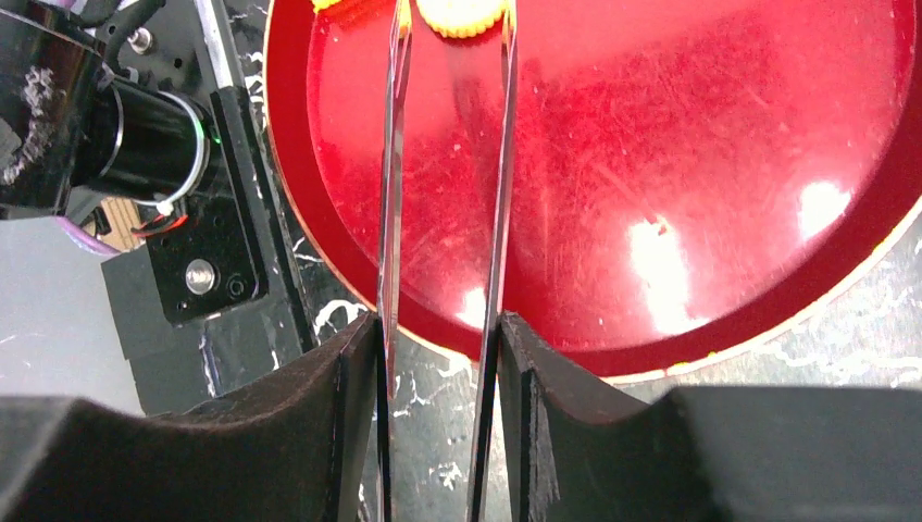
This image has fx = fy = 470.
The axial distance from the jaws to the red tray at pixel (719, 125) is 98 mm.
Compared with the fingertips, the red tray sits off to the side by 124 mm to the right.
